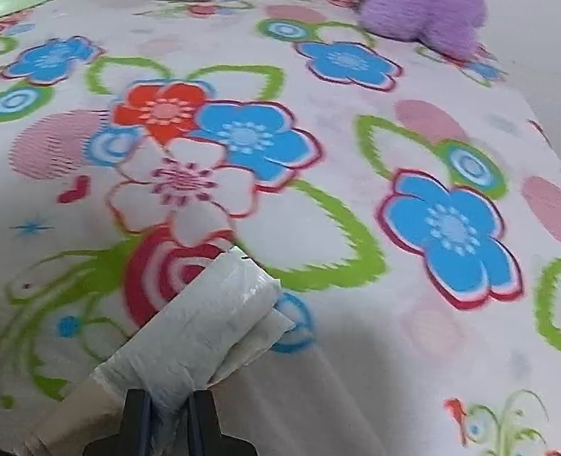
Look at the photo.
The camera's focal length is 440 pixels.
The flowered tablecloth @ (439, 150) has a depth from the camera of 0.25 m.
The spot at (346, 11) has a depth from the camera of 0.42 m.
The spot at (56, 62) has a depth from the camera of 0.27 m.
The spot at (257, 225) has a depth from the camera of 0.18 m.
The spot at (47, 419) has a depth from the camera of 0.10 m.
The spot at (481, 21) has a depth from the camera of 0.37 m.
